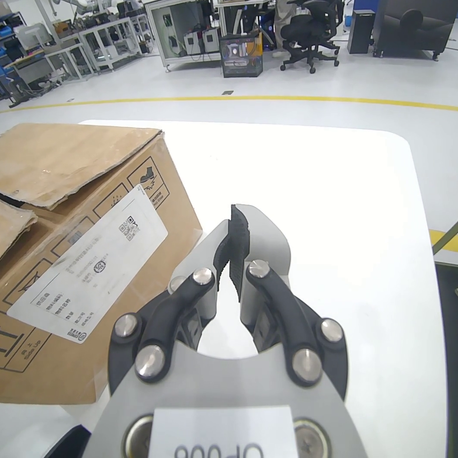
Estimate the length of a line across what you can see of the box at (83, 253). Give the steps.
Physical size ≈ 27.4 cm
Edges: (74, 403), (91, 125)
Size in pixels = √((91 − 74)² + (403 − 125)²) = 279 px
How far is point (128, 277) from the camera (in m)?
0.20
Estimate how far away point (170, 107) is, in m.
2.26
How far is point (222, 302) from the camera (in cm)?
24.9
